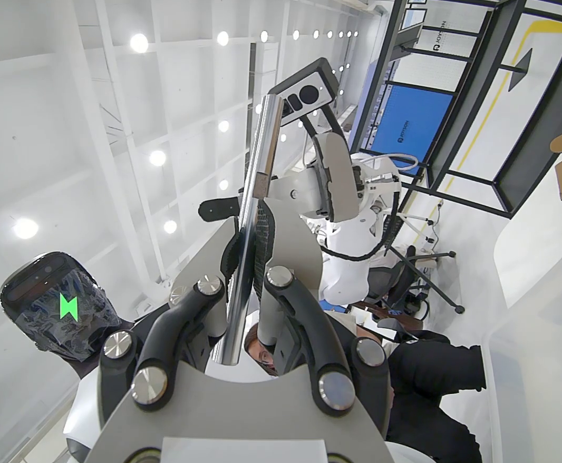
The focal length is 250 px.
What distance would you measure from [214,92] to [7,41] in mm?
2515

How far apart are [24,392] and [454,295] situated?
194.32 inches

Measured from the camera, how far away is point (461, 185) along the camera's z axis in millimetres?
2720

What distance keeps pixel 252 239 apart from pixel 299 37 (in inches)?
246.58

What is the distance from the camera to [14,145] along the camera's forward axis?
7.087 feet

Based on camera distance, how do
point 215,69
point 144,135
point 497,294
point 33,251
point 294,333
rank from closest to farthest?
point 294,333
point 497,294
point 33,251
point 144,135
point 215,69

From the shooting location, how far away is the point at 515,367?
30.2 centimetres

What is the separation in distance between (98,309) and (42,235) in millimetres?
3282

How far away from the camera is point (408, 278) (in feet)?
7.851

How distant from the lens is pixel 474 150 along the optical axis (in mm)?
2681

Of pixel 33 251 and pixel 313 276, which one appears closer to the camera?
pixel 313 276

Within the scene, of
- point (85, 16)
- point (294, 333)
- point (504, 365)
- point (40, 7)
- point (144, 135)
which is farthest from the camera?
point (144, 135)

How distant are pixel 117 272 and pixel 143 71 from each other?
2.841 meters

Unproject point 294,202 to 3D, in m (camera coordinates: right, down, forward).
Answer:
(0.009, -0.027, 0.244)

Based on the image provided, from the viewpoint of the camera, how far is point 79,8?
7.167 ft

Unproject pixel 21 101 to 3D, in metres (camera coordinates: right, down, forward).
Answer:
(-2.550, -1.269, 2.084)

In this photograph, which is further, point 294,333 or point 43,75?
point 43,75

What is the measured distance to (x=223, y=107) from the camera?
13.509 feet

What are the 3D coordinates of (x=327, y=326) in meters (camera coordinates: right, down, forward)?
(0.012, 0.027, 0.076)

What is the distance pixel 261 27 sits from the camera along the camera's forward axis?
166.15 inches

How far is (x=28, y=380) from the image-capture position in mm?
2852

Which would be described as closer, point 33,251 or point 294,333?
point 294,333

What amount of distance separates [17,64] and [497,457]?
364.8 centimetres
